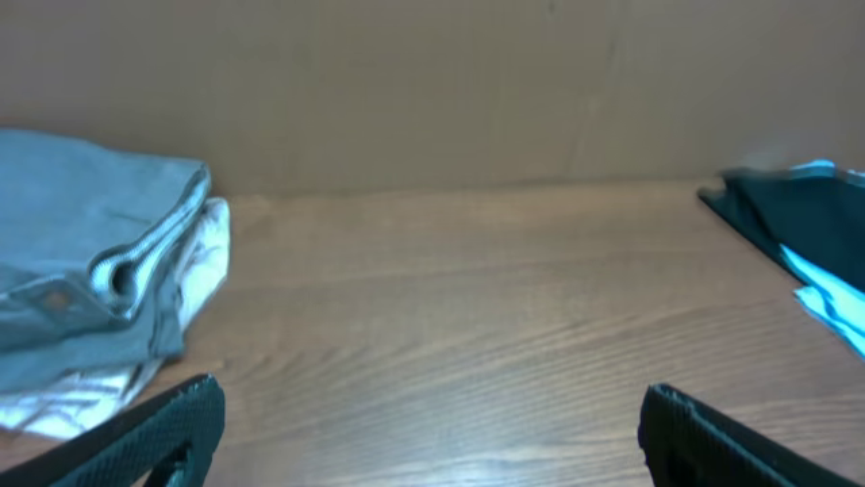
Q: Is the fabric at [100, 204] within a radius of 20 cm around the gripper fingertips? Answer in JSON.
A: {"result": false}
